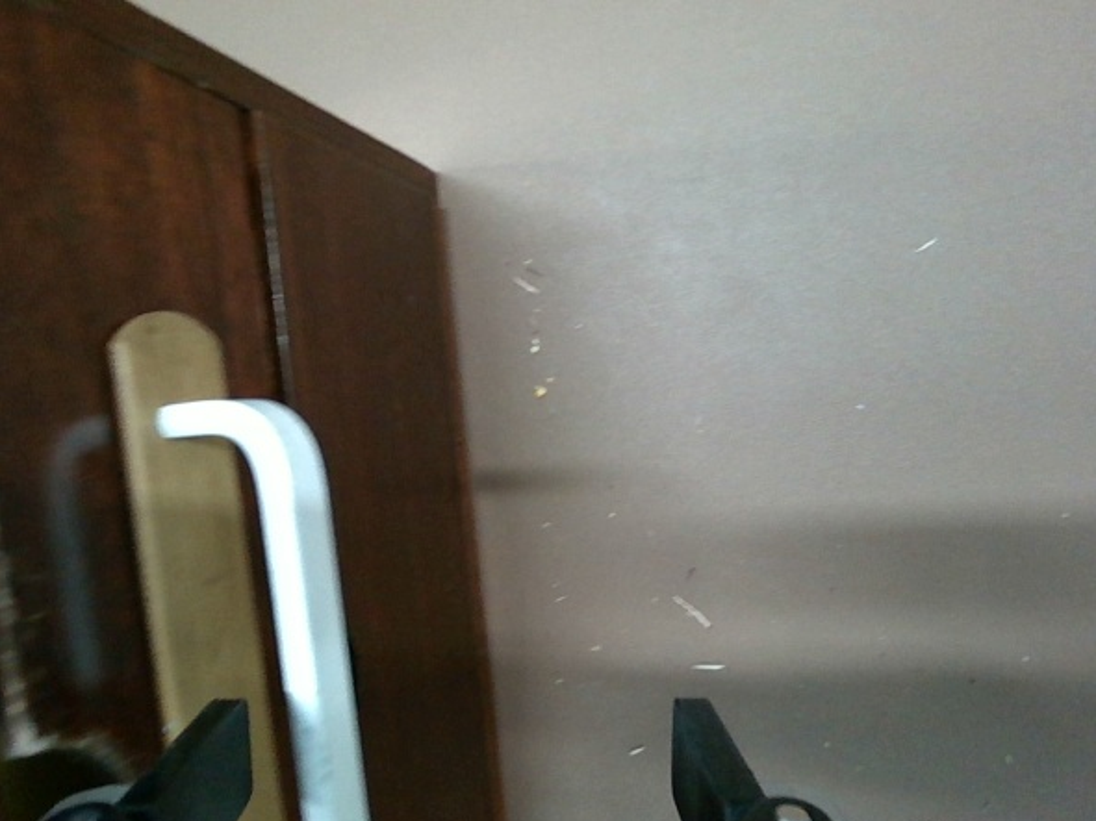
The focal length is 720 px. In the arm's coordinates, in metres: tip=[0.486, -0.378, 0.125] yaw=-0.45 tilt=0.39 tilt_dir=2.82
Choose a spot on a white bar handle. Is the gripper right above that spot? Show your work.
White bar handle: at (282, 453)
Spot straight below the gripper: (605, 566)
Offset right in the picture ≈ -0.026 m
Offset up in the picture ≈ 0.066 m
Picture right, in the arm's axes = (cos(yaw), sin(yaw)) = (cos(-0.45), sin(-0.45)) = (0.900, -0.435)
Picture up, in the arm's axes = (-sin(yaw), cos(yaw)) = (0.435, 0.900)
Move = offset right · picture right + offset up · picture up = -0.026 · (0.900, -0.435) + 0.066 · (0.435, 0.900) = (0.005, 0.071) m
New position = tip + move = (0.486, -0.378) + (0.005, 0.071) = (0.491, -0.307) m
Distance to move = √(0.005² + 0.071²) = 0.071 m
Lined up (within 0.02 m)? 0.071 ≥ 0.02, so no
